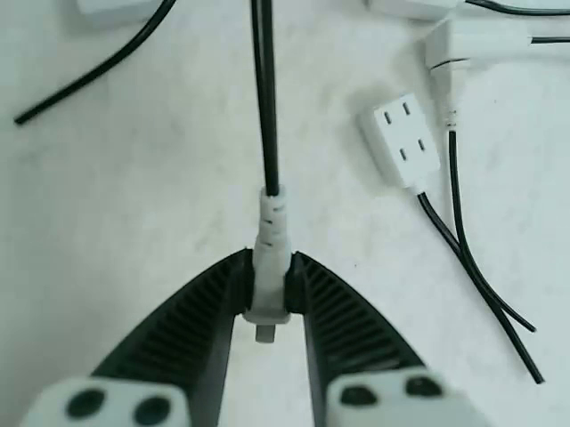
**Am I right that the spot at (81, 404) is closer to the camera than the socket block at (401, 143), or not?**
yes

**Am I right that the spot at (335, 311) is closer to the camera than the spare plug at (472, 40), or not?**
yes

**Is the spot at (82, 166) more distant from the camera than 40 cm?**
no

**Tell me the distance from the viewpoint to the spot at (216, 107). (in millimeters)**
approx. 232 mm

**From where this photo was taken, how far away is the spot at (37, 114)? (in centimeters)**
approx. 22.3 cm

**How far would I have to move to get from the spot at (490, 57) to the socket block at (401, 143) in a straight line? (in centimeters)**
approx. 7.5 cm

